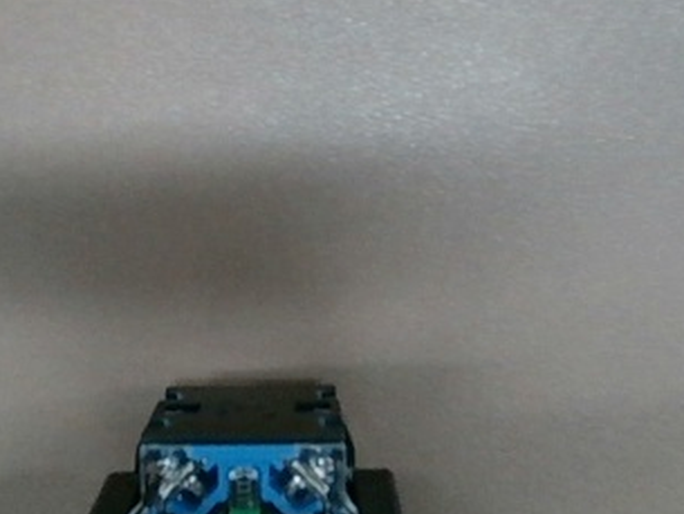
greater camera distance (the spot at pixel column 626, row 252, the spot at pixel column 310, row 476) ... The spot at pixel column 626, row 252
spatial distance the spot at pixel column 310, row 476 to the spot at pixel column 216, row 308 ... 0.039 m
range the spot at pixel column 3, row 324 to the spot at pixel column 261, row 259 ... 0.050 m
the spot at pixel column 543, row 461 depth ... 0.170 m
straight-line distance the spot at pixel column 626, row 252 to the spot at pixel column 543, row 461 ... 0.043 m
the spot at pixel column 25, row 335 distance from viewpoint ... 0.162 m
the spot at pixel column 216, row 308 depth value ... 0.164 m
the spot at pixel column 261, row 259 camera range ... 0.163 m
